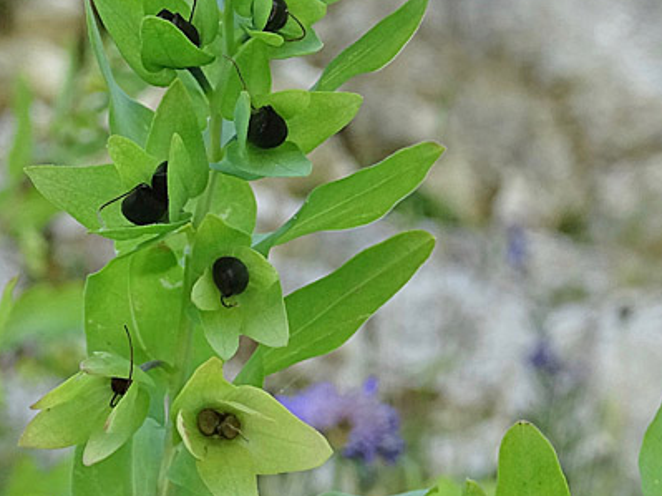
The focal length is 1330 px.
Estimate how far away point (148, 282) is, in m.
0.154
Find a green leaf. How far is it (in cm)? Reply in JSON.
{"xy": [345, 299], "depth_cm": 15.4}
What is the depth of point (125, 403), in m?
0.144
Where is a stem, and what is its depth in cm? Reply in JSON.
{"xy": [188, 284], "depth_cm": 15.0}
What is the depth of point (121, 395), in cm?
14.7
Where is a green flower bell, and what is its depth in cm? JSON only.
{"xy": [241, 440], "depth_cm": 14.5}
